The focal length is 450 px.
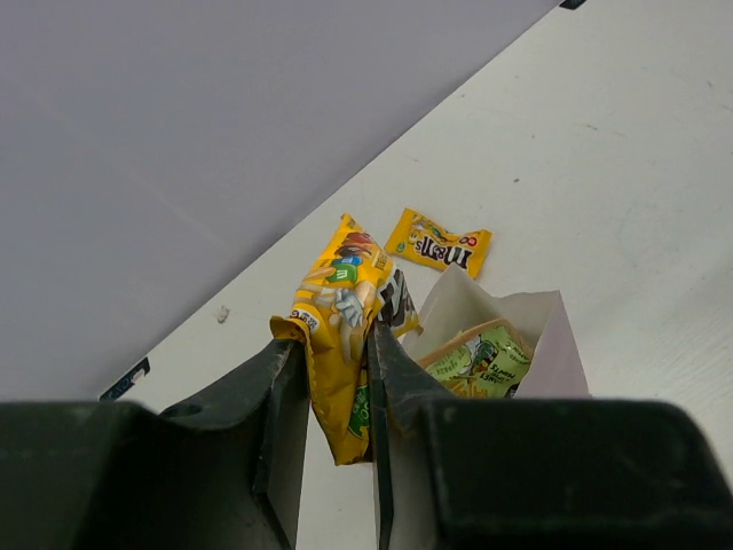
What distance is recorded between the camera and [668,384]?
392 millimetres

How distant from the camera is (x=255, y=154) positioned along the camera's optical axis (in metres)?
0.639

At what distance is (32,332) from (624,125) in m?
0.839

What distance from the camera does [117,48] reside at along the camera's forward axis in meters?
0.486

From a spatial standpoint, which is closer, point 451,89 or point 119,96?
point 119,96

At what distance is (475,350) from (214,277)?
1.727ft

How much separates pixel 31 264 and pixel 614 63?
0.815 metres

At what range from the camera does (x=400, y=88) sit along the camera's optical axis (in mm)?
680

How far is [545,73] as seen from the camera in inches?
25.24

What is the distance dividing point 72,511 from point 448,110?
0.739 meters

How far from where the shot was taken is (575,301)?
465 mm

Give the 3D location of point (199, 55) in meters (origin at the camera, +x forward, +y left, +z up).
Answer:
(0.528, 0.187, 0.265)

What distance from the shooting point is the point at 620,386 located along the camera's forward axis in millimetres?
409

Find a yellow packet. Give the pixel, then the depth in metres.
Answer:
(344, 287), 0.142 metres

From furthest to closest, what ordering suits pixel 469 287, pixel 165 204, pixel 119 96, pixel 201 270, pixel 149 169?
pixel 201 270
pixel 165 204
pixel 149 169
pixel 119 96
pixel 469 287

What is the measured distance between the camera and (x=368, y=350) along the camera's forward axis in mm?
134

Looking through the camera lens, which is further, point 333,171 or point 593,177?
point 333,171

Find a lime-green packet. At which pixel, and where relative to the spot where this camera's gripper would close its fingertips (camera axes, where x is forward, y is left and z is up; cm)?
[487,361], offset (18.1, -10.0, -4.4)

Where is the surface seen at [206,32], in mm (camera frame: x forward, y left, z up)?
(517, 175, 286)
